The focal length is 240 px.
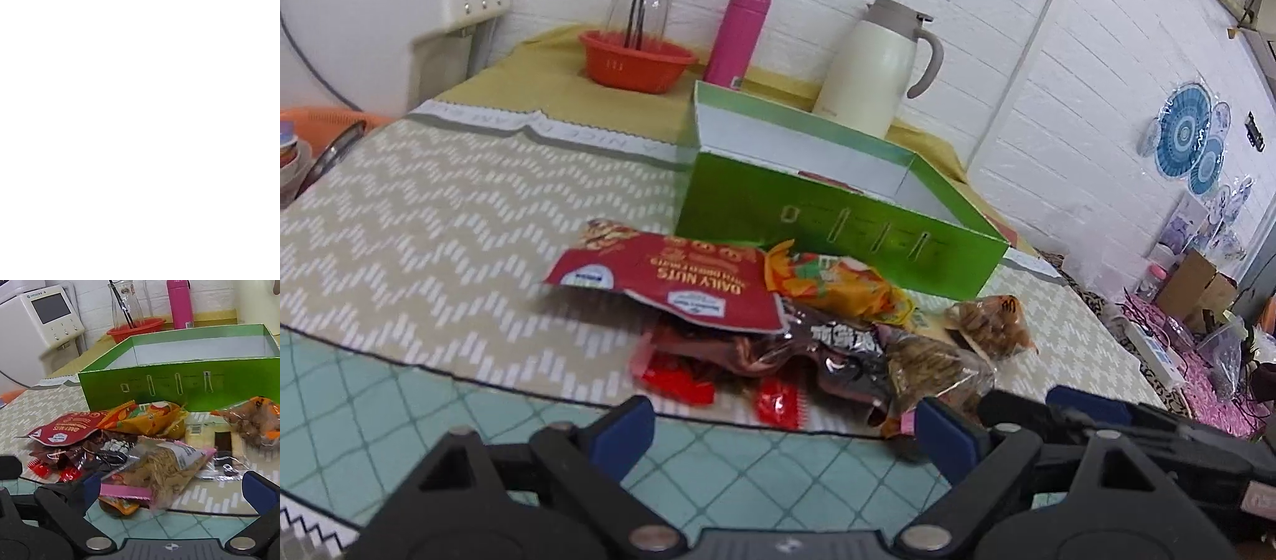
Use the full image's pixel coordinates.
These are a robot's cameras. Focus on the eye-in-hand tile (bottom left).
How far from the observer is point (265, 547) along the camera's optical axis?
2.10 inches

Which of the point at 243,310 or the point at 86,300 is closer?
the point at 243,310

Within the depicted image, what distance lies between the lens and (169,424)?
273mm

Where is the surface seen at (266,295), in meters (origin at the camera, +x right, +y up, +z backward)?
(0.323, 0.330, -0.519)

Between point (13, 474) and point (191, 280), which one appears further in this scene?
point (191, 280)

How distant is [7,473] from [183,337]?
41.8 cm

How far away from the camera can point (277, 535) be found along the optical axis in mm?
57

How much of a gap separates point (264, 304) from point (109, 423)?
1.742 ft

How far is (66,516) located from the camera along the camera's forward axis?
72 millimetres

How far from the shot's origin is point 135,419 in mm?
280

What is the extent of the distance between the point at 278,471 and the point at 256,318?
0.53 metres

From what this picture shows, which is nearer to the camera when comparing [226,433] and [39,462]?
[226,433]

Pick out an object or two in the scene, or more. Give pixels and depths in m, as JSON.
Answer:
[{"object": "orange-yellow crinkled bag", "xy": [152, 422], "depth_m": 0.272}, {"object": "open green cardboard box", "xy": [185, 379], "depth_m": 0.296}]

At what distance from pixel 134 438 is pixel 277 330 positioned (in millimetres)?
555

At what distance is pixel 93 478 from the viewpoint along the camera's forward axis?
122 millimetres

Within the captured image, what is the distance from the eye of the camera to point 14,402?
21.57 inches

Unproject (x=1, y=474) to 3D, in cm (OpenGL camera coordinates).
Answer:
(-10.0, -3.9, -15.3)

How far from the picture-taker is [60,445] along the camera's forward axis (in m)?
0.27
